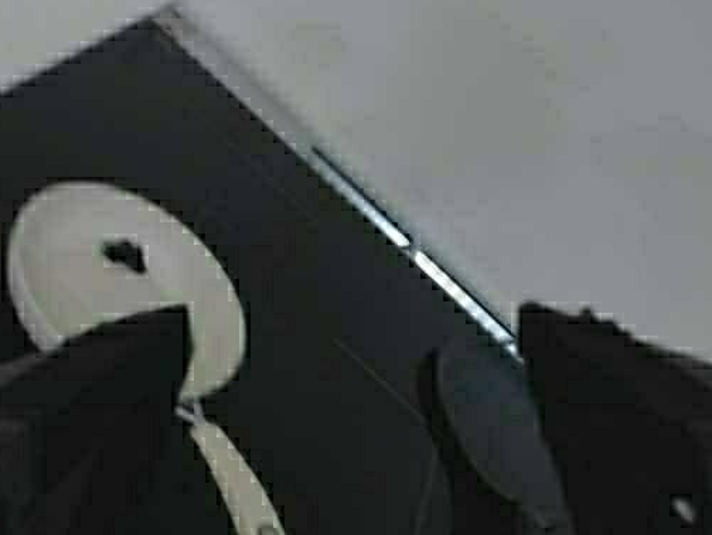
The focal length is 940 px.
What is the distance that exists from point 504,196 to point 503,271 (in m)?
0.09

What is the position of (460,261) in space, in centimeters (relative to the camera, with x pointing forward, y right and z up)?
(103.8, 11.6, 0.7)

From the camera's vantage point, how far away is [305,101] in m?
0.99

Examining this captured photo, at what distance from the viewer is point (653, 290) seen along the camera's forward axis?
100.7cm

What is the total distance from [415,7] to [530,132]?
0.17 m

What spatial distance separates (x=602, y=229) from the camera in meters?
0.99

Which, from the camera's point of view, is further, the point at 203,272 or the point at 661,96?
the point at 661,96

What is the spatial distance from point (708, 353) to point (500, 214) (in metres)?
0.27

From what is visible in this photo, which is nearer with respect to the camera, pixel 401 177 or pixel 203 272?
pixel 203 272

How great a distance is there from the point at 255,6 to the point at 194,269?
395 mm

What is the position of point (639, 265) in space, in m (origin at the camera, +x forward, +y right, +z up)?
(0.998, 0.302, 0.002)

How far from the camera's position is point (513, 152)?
969 millimetres

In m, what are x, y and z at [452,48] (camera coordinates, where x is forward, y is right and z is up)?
(0.931, 0.095, 0.216)

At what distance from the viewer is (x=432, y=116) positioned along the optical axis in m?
0.97

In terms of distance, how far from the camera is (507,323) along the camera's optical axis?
1036 mm

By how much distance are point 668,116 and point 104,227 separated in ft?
1.87

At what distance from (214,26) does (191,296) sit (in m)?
0.42

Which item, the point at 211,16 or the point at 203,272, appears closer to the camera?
the point at 203,272

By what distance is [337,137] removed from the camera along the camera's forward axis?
1.00 m

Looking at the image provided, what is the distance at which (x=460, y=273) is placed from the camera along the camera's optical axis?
104.3 centimetres

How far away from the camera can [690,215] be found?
961 mm
